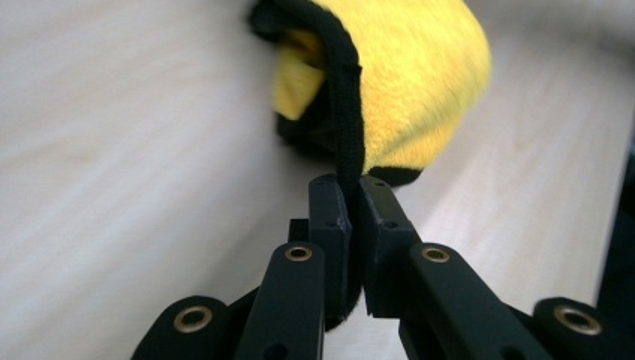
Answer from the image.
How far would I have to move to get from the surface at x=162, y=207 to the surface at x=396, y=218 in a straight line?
114 mm

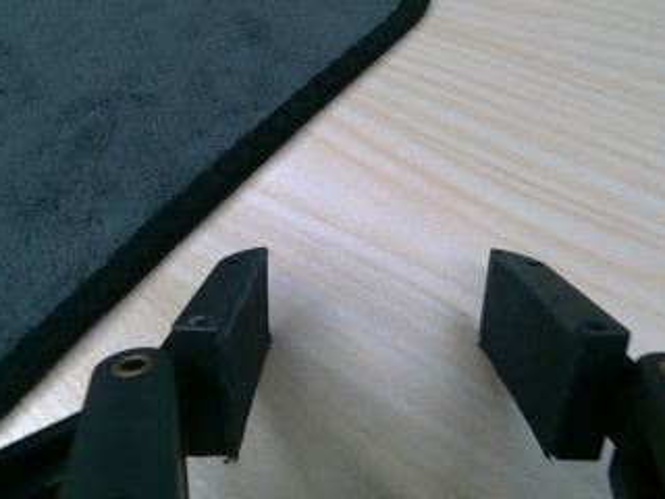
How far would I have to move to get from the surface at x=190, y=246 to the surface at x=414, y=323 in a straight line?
64 mm

